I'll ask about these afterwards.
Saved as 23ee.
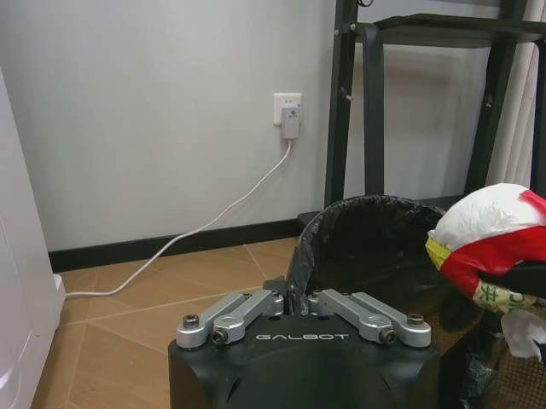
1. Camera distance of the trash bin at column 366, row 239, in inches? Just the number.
10.5
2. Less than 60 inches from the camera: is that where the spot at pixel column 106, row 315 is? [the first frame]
yes
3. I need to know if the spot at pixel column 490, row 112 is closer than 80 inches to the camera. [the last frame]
yes
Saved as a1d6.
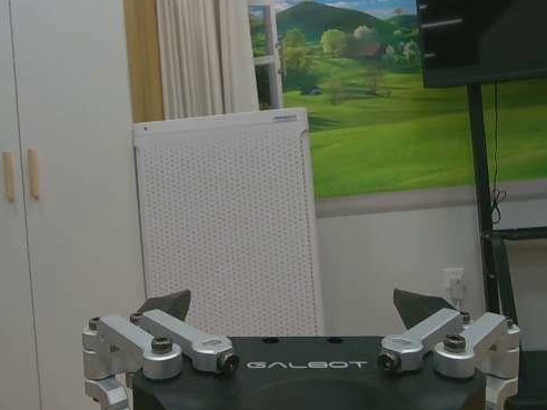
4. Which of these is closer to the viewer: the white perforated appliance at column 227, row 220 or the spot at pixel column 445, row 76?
white perforated appliance at column 227, row 220
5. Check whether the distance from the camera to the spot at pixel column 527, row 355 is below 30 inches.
no
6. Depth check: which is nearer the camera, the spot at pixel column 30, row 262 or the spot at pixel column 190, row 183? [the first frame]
spot at pixel column 30, row 262
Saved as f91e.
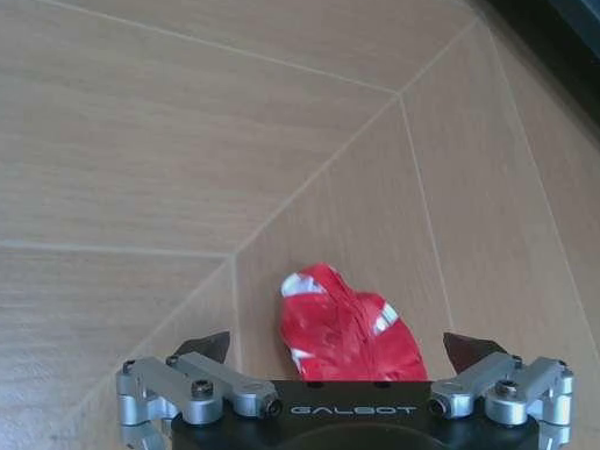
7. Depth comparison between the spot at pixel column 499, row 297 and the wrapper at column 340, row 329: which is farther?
spot at pixel column 499, row 297
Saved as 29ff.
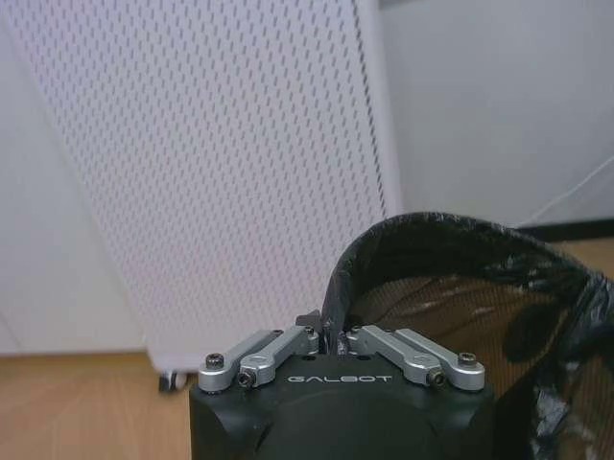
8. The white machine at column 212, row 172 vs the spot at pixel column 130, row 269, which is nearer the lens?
white machine at column 212, row 172
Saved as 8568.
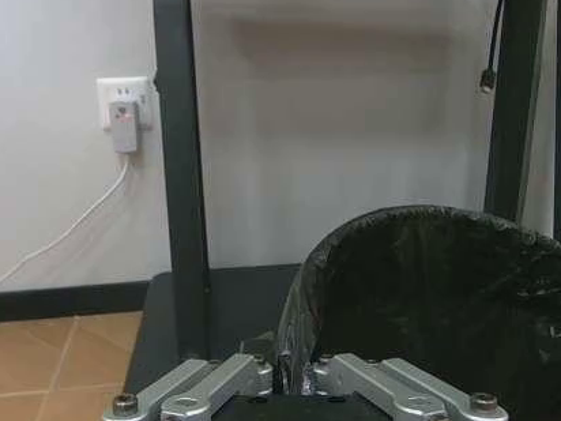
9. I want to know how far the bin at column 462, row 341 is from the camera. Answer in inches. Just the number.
11.6
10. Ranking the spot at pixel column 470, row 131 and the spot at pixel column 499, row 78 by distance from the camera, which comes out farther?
spot at pixel column 470, row 131
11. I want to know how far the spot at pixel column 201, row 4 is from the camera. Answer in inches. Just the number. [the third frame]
11.9
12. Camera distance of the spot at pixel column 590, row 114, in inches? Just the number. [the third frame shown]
19.3
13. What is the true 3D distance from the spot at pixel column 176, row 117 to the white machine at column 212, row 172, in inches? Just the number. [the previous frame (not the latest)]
4.0
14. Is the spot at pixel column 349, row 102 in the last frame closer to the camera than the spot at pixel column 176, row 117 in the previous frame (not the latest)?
no
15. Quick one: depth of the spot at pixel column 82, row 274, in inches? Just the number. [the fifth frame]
39.1
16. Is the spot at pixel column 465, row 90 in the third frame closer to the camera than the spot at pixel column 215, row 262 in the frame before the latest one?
yes
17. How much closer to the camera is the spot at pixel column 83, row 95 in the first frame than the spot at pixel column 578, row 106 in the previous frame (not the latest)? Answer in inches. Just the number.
6.7
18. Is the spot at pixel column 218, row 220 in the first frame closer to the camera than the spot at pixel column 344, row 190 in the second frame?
yes
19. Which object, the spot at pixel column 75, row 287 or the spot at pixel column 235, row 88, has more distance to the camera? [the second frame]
spot at pixel column 235, row 88
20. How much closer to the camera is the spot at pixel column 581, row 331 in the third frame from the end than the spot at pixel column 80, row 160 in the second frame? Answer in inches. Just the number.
43.3
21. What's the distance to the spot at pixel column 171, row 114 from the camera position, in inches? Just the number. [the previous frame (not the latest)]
22.9
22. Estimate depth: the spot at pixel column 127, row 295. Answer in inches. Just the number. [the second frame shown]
56.7
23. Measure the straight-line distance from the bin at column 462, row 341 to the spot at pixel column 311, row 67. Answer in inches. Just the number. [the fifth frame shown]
28.6
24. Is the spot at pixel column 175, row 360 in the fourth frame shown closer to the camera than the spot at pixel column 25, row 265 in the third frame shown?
no
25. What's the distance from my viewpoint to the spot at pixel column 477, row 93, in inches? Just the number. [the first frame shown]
45.2
